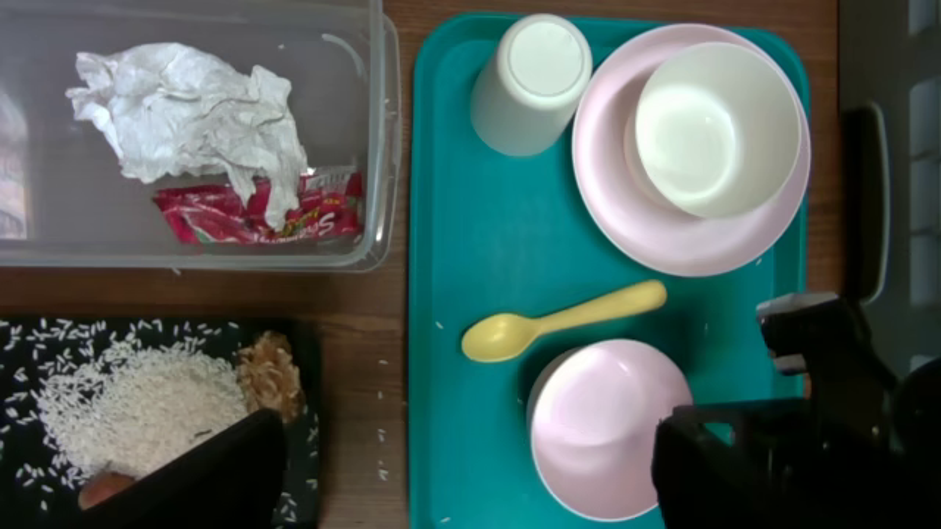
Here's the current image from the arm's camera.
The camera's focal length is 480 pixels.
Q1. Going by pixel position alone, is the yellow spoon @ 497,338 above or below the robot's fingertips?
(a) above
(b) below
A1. a

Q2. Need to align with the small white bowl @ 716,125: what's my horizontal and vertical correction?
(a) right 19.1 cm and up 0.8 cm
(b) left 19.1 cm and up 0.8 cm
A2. a

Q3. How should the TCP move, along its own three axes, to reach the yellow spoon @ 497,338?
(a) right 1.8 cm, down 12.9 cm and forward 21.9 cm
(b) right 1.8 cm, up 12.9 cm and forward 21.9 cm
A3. a

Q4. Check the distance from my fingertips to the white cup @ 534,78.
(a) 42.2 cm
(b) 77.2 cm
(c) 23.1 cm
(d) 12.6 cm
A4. c

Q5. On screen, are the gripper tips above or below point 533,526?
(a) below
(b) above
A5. b

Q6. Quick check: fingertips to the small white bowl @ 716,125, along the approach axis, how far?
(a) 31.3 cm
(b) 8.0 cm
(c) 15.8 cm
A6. a

